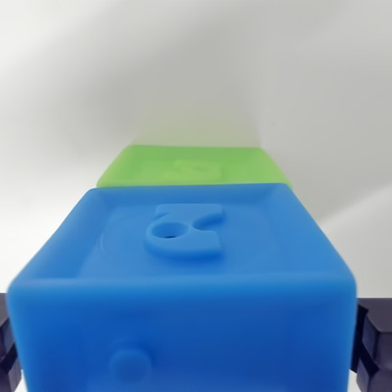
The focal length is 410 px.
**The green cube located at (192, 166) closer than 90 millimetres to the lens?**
no

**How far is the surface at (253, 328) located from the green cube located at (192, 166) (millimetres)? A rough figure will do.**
approximately 83 millimetres

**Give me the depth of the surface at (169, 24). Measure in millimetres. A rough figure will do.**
approximately 150 millimetres

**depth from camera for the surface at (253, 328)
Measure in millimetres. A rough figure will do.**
approximately 67 millimetres

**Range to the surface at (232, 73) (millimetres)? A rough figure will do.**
approximately 155 millimetres

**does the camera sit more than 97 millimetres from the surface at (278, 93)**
yes

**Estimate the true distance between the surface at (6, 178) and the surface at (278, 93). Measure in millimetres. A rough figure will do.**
approximately 113 millimetres

